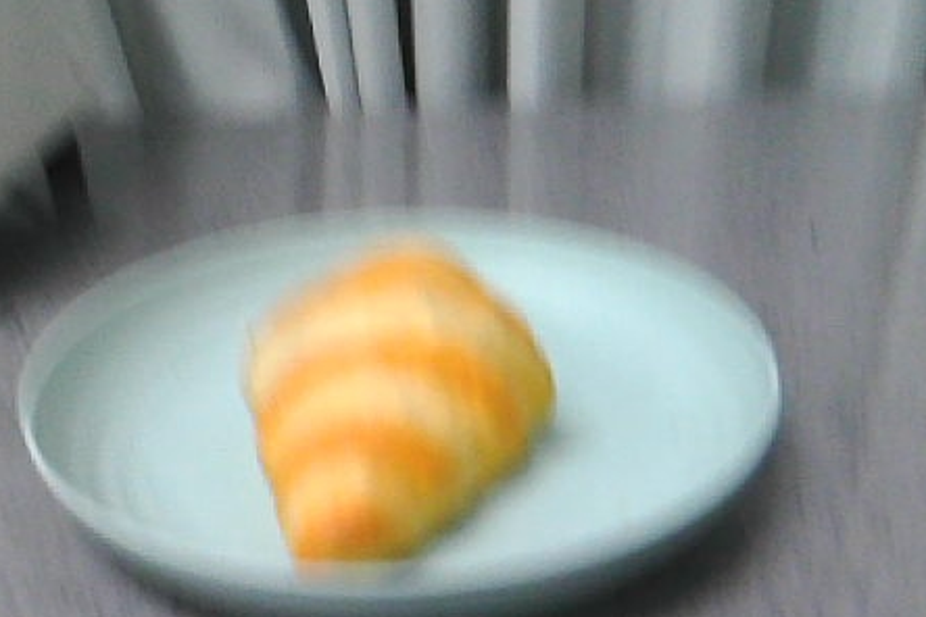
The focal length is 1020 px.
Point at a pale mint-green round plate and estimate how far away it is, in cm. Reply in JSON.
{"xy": [132, 401], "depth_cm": 30.5}
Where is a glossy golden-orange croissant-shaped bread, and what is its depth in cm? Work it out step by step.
Pixel: (399, 390)
Edge pixels: (272, 487), (504, 306)
Apparent size = √((504 - 272)² + (487 - 306)²) = 294 px
True size ≈ 7.7 cm
Depth = focal length × true size / apparent size = 1020 × 7.7 / 294 = 26.7 cm
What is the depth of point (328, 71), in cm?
63.7
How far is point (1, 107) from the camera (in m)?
0.393
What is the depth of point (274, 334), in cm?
27.0
